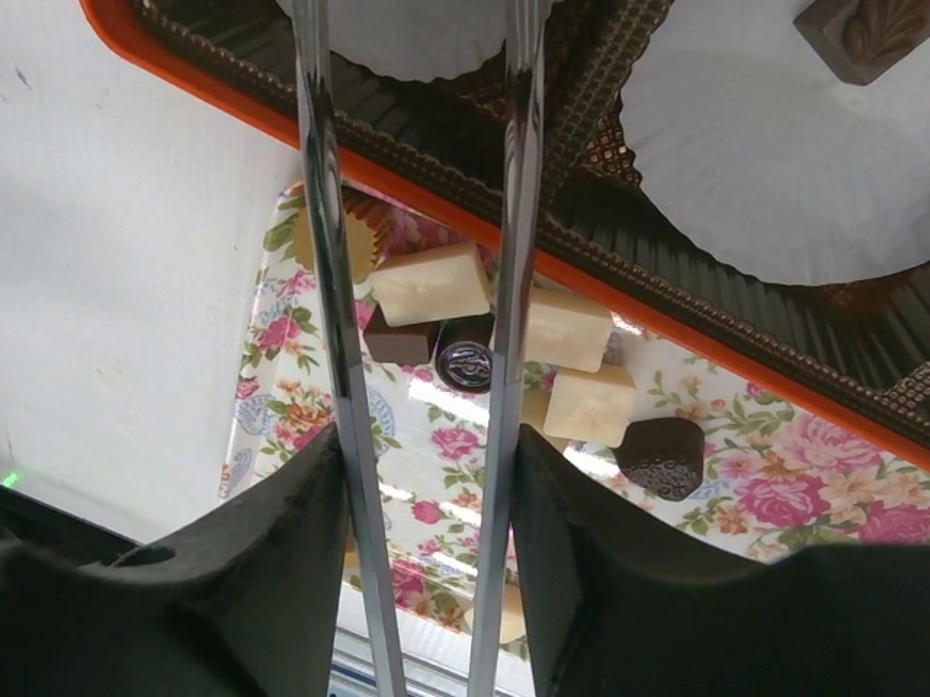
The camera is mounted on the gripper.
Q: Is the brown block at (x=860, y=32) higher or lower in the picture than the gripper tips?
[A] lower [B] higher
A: B
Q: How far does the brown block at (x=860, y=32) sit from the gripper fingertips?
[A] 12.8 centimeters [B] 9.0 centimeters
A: A
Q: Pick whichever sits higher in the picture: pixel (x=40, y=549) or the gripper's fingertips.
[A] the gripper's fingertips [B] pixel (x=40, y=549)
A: A
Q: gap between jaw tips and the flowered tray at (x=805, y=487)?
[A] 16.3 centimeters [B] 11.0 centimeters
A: A
